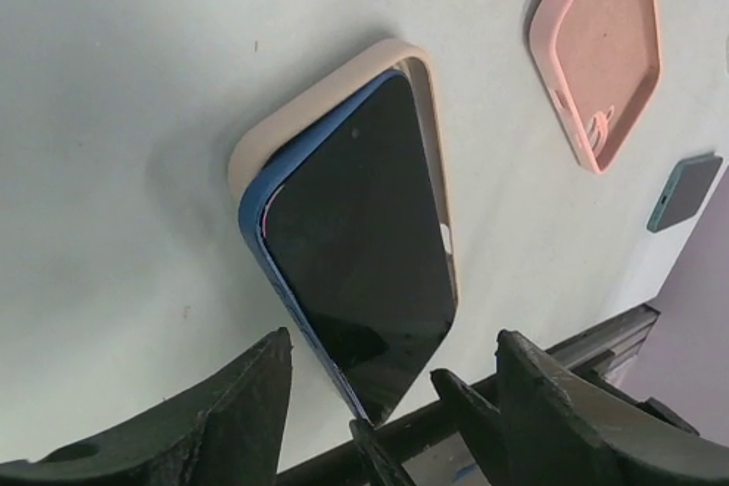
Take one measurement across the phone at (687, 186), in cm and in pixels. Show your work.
True span ≈ 7.7 cm
Edge pixels: (667, 228), (703, 155)
Span in pixels = √((703 − 667)² + (228 − 155)²) = 81 px
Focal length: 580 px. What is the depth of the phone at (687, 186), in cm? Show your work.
Distance from the camera = focal length × true span ÷ span in pixels = 580 × 7.7 ÷ 81 = 55.1 cm
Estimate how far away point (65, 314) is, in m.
0.14
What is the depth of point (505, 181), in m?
0.28
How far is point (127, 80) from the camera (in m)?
0.12
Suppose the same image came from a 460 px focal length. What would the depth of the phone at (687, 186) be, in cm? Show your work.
Distance from the camera = focal length × true span ÷ span in pixels = 460 × 7.7 ÷ 81 = 43.7 cm
